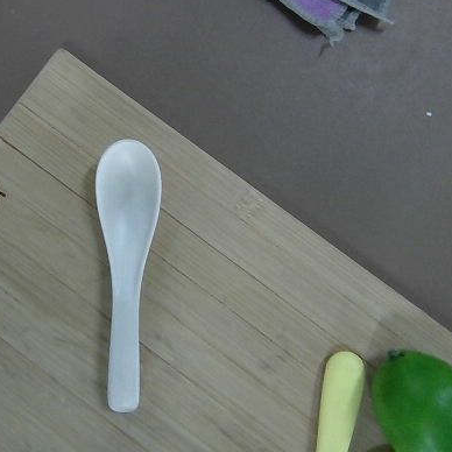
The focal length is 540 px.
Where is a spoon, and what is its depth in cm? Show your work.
Pixel: (129, 177)
Edges: (128, 140), (128, 411)
Span in pixels = 411 - 140 = 271 px
True span ≈ 14.7 cm
Depth = focal length × true span / span in pixels = 540 × 14.7 / 271 = 29.3 cm
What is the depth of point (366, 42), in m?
0.33
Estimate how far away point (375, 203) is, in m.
0.33
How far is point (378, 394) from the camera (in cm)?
27.7
